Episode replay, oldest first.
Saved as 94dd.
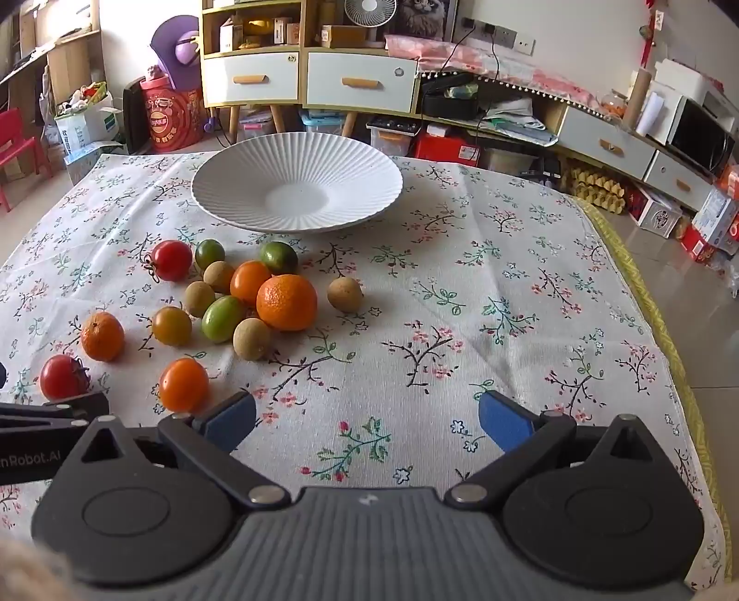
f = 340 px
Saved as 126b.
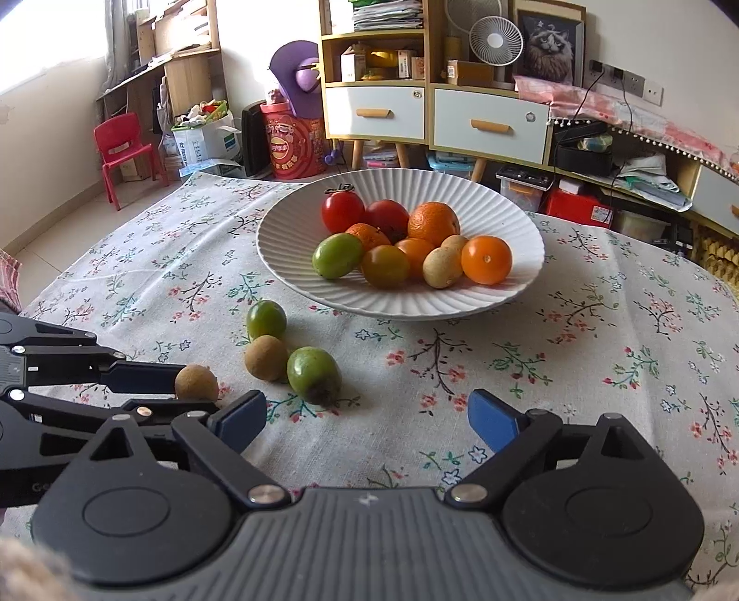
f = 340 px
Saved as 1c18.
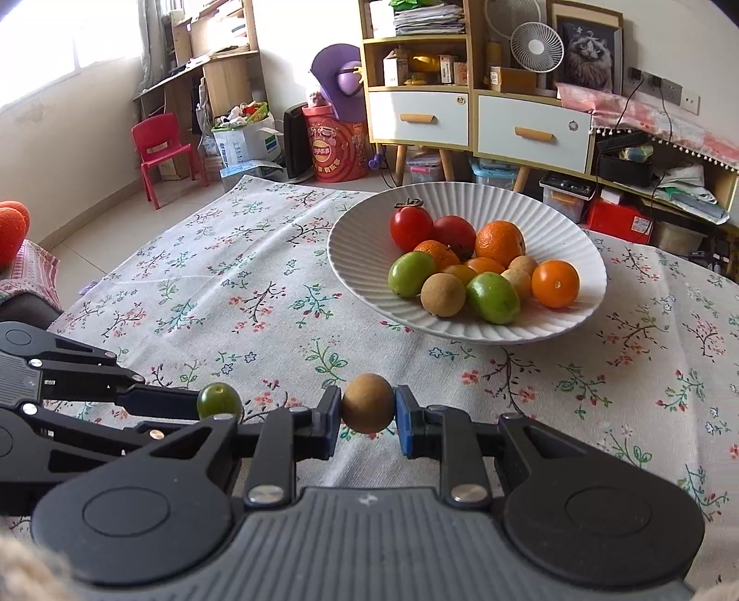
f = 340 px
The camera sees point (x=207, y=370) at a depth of 22.3 cm.
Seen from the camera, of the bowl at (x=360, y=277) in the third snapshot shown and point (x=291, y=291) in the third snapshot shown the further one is point (x=291, y=291) in the third snapshot shown.
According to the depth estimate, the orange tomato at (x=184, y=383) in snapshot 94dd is 18.1 cm from the camera.
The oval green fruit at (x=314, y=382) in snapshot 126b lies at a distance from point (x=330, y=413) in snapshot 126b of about 2.0 cm.
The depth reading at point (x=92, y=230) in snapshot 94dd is 29.8 cm.
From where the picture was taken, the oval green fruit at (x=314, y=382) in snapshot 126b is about 16.5 cm away.
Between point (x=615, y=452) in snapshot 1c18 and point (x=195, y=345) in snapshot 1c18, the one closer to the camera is point (x=615, y=452) in snapshot 1c18.
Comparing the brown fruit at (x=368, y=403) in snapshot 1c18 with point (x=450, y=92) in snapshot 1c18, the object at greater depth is point (x=450, y=92) in snapshot 1c18.
